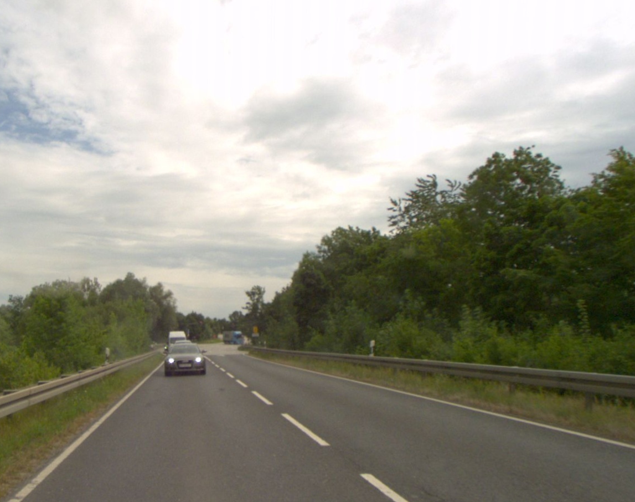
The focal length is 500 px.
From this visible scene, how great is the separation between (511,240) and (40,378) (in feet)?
69.5

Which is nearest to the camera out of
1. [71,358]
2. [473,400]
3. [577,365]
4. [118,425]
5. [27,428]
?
[27,428]

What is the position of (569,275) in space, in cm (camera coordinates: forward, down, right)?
(2203, 117, 889)

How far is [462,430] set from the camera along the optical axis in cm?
883

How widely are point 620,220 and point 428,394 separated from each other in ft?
41.7

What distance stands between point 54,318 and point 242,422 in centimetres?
1536

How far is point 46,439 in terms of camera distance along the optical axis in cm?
690

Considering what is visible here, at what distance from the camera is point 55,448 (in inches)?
256

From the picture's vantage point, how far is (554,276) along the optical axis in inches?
968

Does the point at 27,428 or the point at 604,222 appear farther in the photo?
the point at 604,222

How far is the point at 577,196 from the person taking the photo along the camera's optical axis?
27411 millimetres

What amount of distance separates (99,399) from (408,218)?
30961 mm

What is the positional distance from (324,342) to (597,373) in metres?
18.9

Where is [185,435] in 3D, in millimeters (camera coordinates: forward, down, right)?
(7985, 3097, -2206)

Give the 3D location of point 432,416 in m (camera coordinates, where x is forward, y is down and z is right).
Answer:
(10.44, 3.27, 2.16)

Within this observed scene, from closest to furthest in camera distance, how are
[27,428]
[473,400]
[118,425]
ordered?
[27,428] → [118,425] → [473,400]

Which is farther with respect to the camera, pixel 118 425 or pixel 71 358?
pixel 71 358

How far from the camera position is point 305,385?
16512 mm

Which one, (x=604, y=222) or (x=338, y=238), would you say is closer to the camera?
(x=604, y=222)

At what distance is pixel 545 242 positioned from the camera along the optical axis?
82.2 ft

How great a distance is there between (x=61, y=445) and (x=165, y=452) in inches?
69.3

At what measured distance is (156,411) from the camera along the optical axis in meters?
10.6

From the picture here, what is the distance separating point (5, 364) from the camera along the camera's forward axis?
12.4 metres
